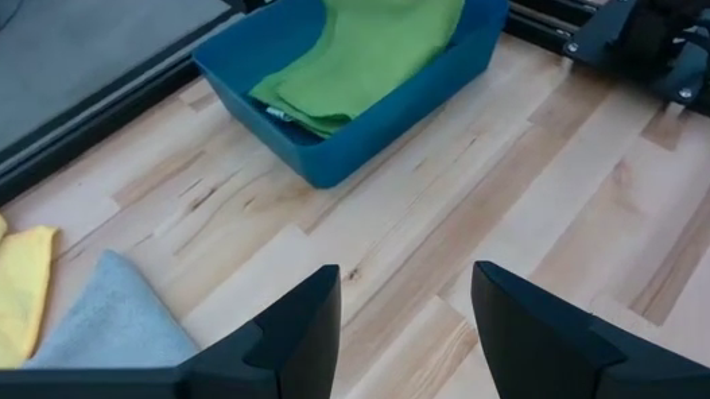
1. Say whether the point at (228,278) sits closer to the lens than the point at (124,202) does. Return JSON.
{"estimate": true}
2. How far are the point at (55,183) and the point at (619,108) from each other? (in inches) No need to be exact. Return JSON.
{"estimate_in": 21}
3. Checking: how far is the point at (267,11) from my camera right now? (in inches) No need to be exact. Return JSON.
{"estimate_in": 17}
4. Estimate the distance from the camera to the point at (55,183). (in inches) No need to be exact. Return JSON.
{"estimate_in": 17}
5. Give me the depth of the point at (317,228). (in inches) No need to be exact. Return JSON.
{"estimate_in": 14}
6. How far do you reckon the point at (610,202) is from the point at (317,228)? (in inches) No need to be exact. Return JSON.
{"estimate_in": 10}
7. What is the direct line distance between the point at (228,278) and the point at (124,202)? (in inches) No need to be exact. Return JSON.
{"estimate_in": 5}
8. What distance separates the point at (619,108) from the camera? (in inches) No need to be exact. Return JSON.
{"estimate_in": 16}
